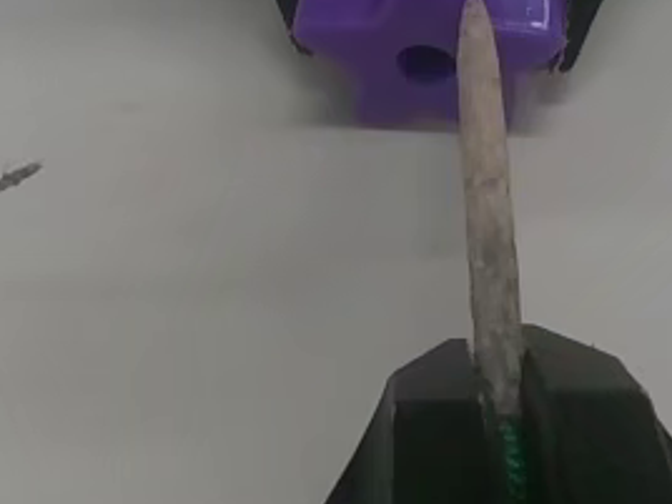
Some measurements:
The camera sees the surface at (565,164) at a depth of 12.9 centimeters.
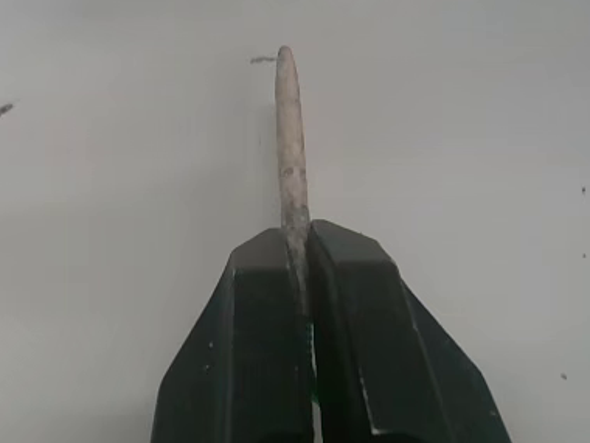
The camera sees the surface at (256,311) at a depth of 7.1 centimeters.
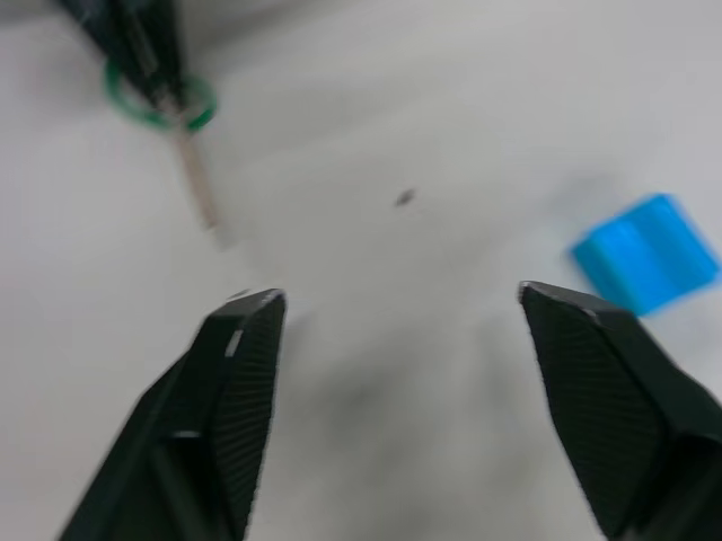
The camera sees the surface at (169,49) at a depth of 13.3 centimeters.
